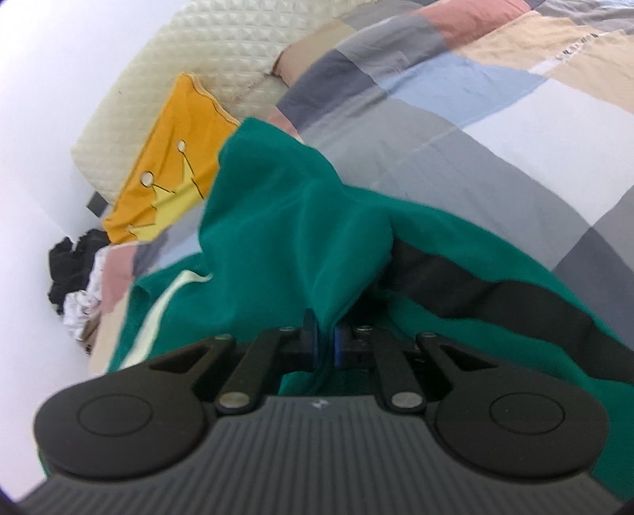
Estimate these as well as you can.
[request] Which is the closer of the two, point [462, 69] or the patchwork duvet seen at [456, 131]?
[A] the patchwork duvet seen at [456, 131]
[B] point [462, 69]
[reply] [A] the patchwork duvet seen at [456, 131]
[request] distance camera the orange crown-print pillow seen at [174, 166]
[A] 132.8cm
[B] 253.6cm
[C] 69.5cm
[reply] [C] 69.5cm
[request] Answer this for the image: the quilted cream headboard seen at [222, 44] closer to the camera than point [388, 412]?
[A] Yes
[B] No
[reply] [B] No
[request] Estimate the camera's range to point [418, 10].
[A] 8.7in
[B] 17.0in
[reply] [B] 17.0in
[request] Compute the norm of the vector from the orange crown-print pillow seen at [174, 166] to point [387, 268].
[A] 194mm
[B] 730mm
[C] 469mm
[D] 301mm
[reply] [B] 730mm
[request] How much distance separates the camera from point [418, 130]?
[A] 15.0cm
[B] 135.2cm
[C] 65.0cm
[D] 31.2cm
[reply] [D] 31.2cm
